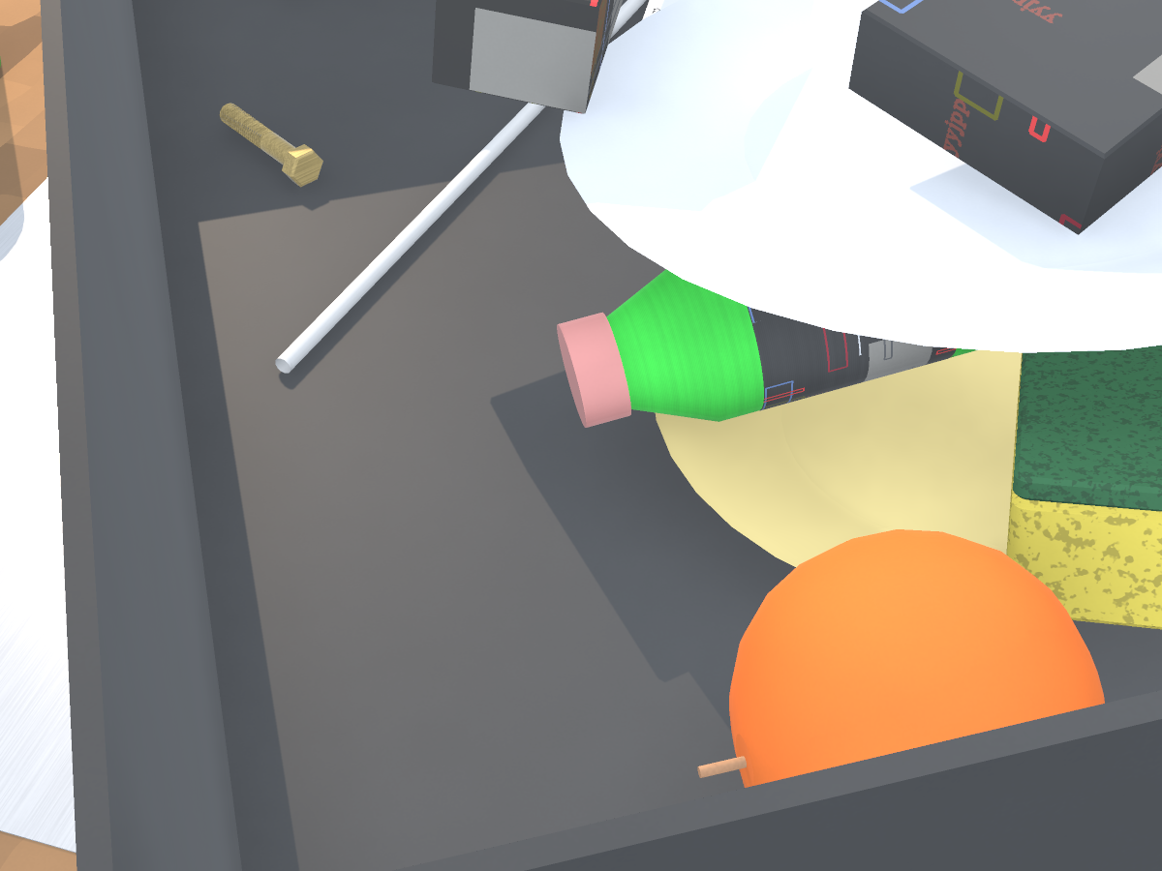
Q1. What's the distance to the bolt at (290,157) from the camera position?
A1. That's 58.4 centimetres.

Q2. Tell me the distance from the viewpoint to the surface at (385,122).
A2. Approximately 62.2 centimetres.

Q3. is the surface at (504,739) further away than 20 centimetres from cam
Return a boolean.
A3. true

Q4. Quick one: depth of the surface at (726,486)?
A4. Somewhere near 45.3 centimetres.

